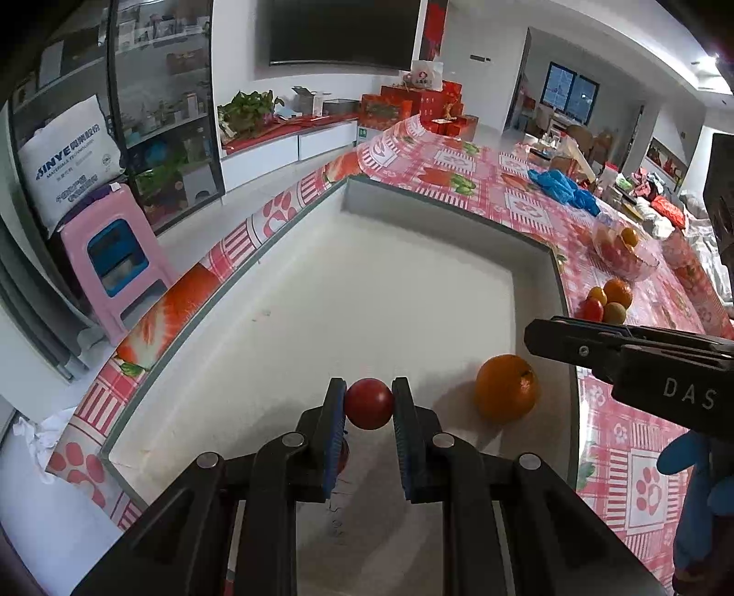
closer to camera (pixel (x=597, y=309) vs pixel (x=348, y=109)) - Pixel (x=597, y=309)
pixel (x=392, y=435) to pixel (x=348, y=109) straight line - 87.2in
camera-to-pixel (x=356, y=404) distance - 4.3in
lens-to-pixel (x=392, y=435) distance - 5.4in
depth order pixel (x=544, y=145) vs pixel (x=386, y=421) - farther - Pixel (x=544, y=145)
